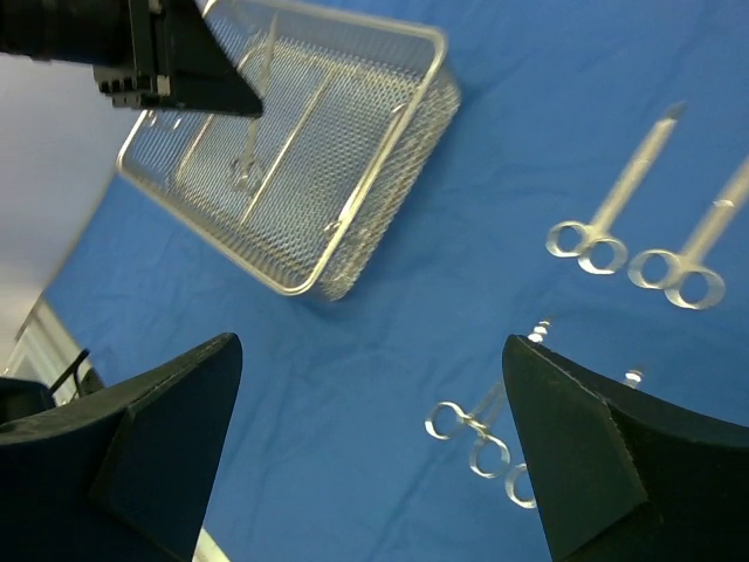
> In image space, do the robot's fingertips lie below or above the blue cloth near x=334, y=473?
Above.
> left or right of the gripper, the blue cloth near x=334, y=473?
Left.
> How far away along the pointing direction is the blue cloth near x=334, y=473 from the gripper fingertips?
4.2 centimetres.
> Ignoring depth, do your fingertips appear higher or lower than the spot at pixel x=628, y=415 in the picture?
Higher.
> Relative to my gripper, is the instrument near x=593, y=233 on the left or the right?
Right.
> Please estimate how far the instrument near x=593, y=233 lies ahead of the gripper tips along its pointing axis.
15.7 centimetres.
